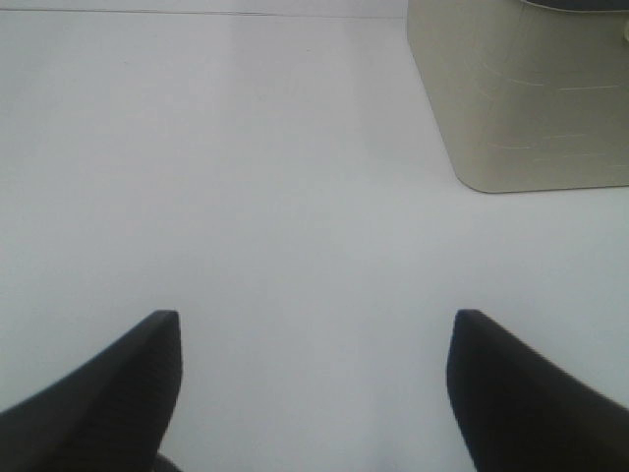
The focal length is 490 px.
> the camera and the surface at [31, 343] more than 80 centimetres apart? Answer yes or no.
No
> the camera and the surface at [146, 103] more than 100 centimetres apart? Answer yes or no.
No
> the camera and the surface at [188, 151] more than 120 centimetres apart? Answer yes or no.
No
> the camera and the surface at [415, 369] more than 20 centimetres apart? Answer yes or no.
Yes
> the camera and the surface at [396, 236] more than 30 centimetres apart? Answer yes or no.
Yes
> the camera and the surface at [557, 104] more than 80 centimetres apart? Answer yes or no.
No
